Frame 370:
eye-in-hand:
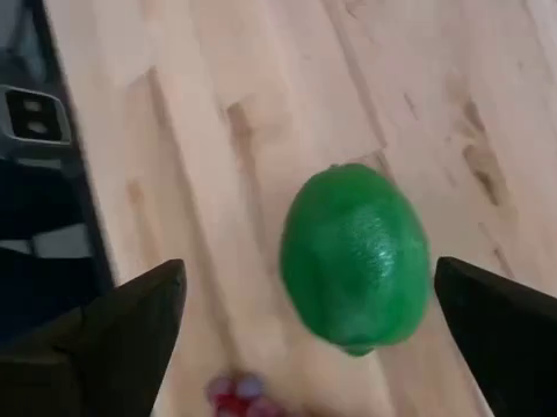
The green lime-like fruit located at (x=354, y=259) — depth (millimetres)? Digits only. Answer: 146
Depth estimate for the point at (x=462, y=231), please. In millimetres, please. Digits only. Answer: 181
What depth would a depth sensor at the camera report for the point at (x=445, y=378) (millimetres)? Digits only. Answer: 187
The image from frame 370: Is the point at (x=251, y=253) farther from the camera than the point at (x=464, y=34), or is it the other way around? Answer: point at (x=251, y=253)
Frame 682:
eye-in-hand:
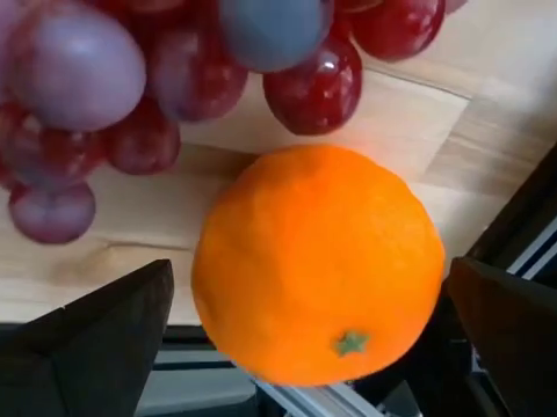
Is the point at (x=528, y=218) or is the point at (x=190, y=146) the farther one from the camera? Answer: point at (x=528, y=218)
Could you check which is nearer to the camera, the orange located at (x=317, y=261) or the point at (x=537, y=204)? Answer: orange located at (x=317, y=261)
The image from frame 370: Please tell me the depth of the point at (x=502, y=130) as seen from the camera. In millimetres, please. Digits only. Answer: 171
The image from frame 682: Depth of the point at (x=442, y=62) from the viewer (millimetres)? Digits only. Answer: 120
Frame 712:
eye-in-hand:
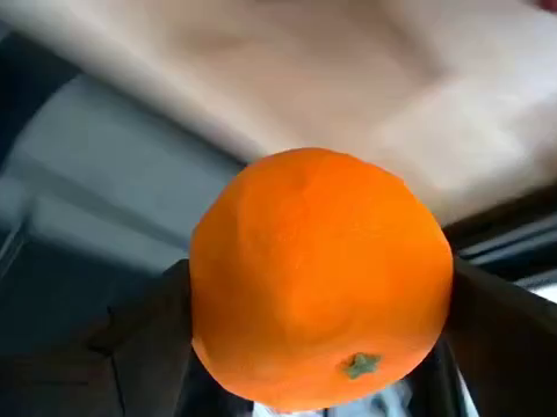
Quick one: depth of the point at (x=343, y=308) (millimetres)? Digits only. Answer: 77
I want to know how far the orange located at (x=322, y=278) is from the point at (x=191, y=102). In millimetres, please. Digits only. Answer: 128
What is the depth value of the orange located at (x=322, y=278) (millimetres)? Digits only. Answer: 77
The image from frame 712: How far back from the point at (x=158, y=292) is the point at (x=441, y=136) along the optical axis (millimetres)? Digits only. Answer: 94
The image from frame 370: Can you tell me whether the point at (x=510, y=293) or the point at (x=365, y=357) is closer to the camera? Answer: point at (x=510, y=293)
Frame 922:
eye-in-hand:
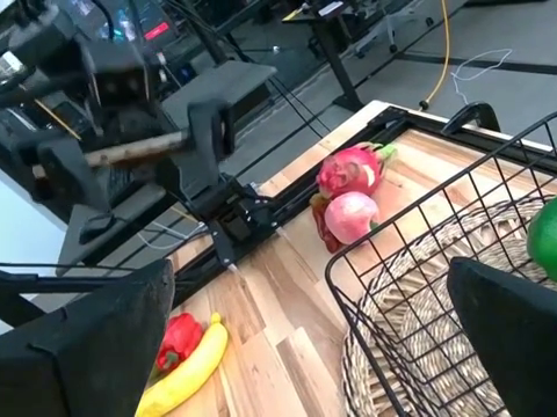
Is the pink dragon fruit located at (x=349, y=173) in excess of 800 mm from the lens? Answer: No
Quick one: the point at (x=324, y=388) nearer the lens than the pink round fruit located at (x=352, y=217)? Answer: Yes
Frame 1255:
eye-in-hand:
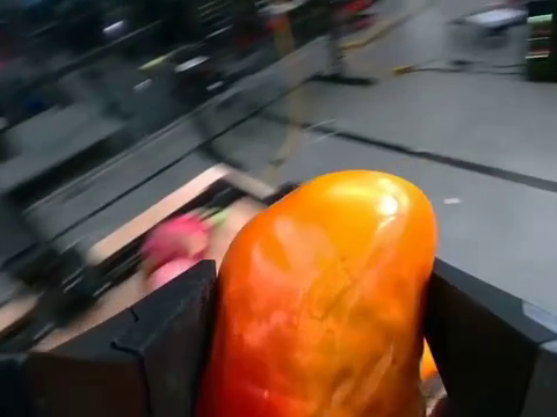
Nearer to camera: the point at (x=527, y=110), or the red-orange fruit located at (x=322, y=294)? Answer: red-orange fruit located at (x=322, y=294)
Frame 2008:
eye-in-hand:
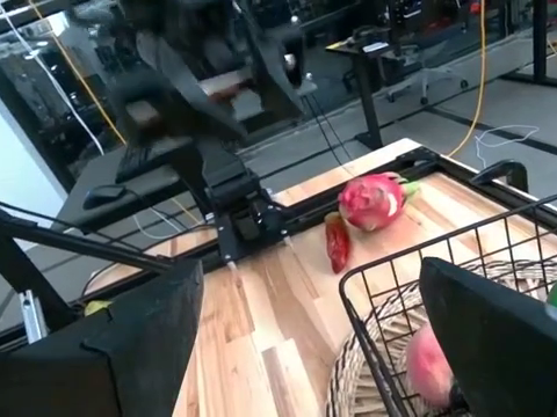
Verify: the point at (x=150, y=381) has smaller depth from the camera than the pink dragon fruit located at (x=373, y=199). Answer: Yes
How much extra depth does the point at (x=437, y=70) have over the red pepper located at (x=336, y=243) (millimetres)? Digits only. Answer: 2936
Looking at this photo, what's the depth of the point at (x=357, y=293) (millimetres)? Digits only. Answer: 504
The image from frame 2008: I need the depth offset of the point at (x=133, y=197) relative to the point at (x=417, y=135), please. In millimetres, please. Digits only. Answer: -1870
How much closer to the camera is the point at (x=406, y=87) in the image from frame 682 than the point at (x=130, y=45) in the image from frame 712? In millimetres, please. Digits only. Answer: 33
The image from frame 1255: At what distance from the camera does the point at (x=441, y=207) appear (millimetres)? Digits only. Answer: 1794
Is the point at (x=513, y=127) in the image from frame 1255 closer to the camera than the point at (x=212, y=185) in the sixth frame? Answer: No
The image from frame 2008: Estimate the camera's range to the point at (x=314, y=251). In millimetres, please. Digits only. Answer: 611
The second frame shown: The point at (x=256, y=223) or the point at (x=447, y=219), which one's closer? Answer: point at (x=256, y=223)
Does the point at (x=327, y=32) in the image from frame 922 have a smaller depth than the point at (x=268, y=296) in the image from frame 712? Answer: No
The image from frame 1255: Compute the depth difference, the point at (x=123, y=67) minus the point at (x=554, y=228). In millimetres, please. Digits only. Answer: 1830
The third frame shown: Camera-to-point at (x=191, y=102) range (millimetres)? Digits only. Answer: 176
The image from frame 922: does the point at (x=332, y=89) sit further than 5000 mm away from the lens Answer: No
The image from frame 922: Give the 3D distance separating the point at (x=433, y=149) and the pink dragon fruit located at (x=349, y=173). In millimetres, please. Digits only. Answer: 164
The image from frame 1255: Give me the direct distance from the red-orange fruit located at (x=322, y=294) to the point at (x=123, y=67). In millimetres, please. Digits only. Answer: 3770
